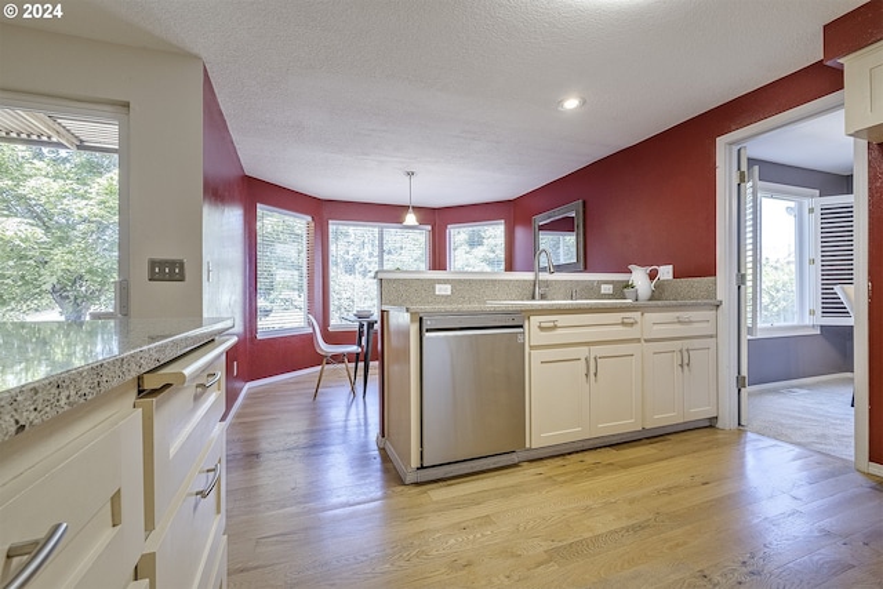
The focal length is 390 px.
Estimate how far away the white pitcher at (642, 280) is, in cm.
305.3
